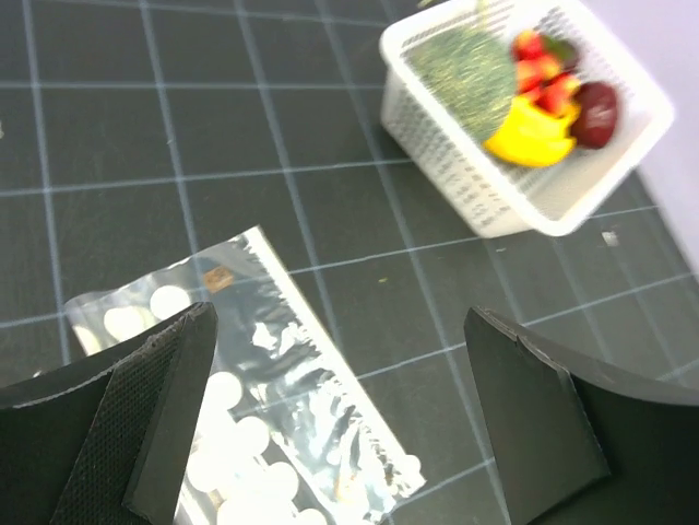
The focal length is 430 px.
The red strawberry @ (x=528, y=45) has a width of 3.5 centimeters.
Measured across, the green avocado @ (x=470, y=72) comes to 10.2 centimeters.
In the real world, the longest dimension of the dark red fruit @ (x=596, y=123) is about 8.2 centimeters.
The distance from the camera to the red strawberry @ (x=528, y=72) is 48.2 centimeters.
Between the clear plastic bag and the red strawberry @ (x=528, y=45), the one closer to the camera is the clear plastic bag.
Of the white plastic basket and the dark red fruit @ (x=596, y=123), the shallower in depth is the white plastic basket.
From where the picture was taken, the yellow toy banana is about 48.5 centimeters away.
